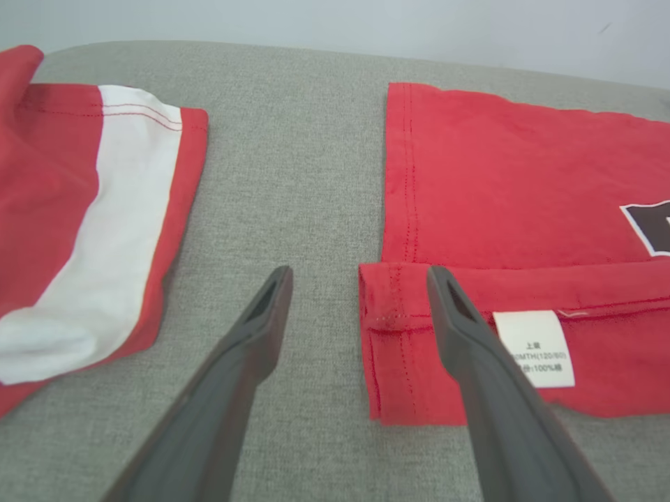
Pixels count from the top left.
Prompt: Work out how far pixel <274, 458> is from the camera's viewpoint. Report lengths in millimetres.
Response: 125

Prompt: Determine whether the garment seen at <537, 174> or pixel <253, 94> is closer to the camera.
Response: garment seen at <537, 174>

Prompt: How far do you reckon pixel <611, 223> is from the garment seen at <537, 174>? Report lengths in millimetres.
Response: 47

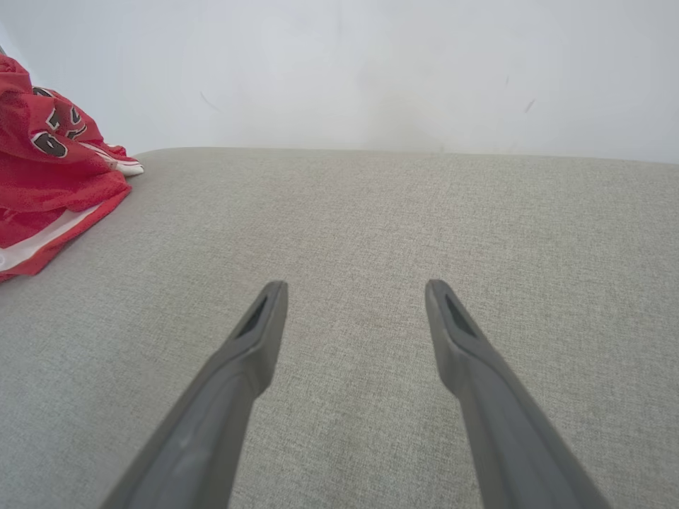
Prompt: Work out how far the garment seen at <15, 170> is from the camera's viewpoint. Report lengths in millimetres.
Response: 337

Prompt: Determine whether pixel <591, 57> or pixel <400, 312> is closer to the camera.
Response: pixel <400, 312>

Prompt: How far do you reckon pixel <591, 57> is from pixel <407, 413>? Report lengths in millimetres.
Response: 455

